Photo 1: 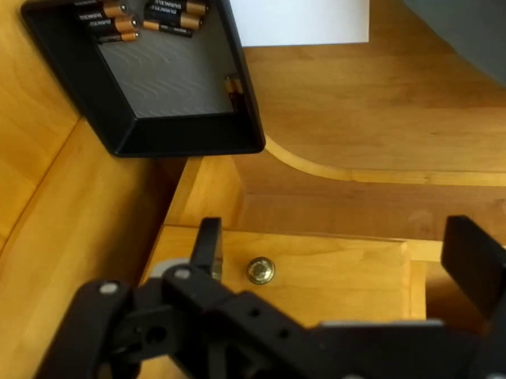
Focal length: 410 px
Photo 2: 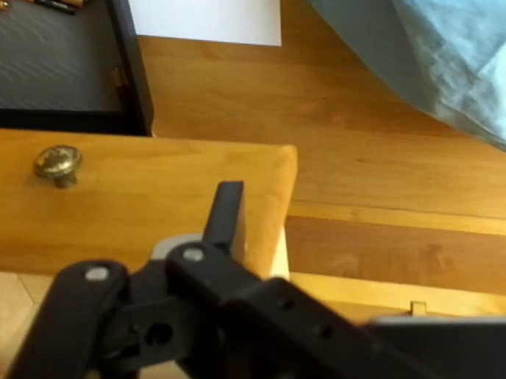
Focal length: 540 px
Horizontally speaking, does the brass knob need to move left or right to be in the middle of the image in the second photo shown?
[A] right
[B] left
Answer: [A]
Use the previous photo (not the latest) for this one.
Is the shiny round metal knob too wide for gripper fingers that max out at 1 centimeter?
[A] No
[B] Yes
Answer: [B]
